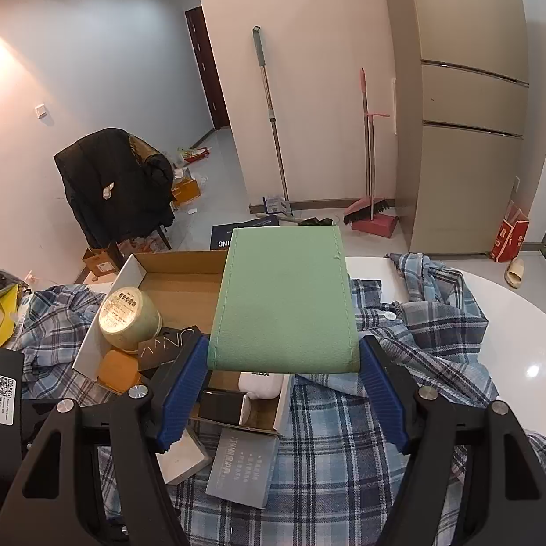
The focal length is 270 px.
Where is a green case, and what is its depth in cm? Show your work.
Position in the image: (285, 311)
Edge pixels: (218, 299), (350, 299)
Size in pixels = 350 − 218 = 132 px
Physical size ≈ 6.8 cm
Depth = focal length × physical size / size in pixels = 270 × 6.8 / 132 = 13.9 cm
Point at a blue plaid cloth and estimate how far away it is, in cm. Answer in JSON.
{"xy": [336, 479], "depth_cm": 16.2}
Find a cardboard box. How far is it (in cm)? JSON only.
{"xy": [182, 281], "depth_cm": 33.9}
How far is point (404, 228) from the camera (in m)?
1.340
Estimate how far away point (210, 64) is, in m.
3.050
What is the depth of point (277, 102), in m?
1.257
